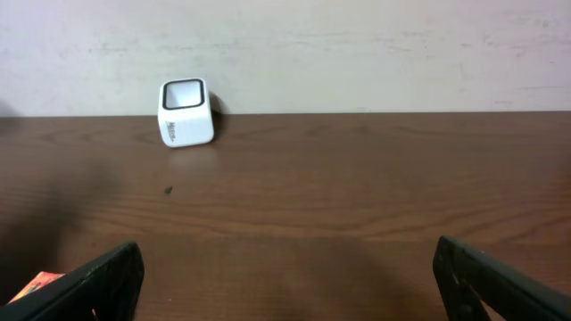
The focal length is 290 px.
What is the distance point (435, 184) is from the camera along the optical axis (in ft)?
1.244

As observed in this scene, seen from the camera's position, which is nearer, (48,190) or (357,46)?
(48,190)

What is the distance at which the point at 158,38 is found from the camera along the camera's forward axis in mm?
546

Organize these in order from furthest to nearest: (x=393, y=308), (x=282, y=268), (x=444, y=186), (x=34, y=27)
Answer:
(x=34, y=27), (x=444, y=186), (x=282, y=268), (x=393, y=308)

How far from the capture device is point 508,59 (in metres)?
0.504

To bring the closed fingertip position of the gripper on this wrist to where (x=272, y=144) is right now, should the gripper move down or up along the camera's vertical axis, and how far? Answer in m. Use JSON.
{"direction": "up", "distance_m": 0.061}

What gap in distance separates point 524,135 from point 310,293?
0.462 meters

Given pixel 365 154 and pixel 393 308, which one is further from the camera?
pixel 365 154

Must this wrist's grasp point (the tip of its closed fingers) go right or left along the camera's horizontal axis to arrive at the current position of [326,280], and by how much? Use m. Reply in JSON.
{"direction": "right", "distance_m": 0.040}

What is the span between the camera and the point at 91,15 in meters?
0.536

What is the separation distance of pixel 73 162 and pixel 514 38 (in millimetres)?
767

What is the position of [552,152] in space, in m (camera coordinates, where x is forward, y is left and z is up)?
(0.432, -0.407, 0.011)

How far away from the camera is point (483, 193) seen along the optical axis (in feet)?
1.178

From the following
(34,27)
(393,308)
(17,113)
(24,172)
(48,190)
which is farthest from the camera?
(17,113)

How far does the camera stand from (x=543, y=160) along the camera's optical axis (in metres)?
0.415

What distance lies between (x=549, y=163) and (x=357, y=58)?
0.331m

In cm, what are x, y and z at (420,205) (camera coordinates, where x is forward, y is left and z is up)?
(34.7, -16.6, -5.6)

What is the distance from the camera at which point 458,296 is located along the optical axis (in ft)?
0.273

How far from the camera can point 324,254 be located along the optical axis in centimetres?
29.2

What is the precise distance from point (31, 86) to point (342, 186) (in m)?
0.704

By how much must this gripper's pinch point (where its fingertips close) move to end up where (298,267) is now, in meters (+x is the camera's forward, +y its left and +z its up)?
(0.186, -0.015, -0.070)

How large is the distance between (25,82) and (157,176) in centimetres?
47.0

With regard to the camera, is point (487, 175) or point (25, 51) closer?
point (487, 175)

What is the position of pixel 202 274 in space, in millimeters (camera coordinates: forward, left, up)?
(279, 78, -111)

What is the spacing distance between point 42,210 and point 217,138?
0.265 m

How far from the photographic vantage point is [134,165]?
45.8 cm

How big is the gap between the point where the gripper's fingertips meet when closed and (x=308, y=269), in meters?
0.199
